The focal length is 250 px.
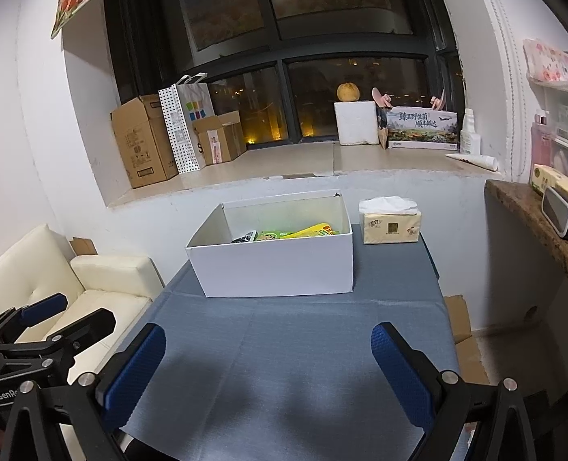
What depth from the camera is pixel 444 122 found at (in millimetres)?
739

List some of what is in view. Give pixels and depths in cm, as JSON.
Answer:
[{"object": "tissue box", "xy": [390, 225], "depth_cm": 50.9}]

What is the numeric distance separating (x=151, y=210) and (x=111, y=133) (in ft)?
1.54

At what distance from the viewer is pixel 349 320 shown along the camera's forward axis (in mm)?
367

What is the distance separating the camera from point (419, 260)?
1.531 ft

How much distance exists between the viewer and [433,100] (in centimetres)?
75.9

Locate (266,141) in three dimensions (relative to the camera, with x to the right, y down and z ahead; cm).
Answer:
(-8.1, -44.3, 118.8)

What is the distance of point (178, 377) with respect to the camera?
0.996 feet

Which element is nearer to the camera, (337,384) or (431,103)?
(337,384)

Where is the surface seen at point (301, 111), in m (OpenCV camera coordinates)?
(0.089, -0.566, 1.088)

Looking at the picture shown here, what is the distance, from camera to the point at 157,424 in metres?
0.23

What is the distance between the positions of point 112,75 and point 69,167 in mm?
485

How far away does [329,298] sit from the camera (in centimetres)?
41.9

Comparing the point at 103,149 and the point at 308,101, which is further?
the point at 308,101

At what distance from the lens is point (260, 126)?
115.8 cm

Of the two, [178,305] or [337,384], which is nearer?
[337,384]

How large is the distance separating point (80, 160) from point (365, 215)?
1088mm

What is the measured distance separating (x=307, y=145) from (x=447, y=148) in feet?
1.97
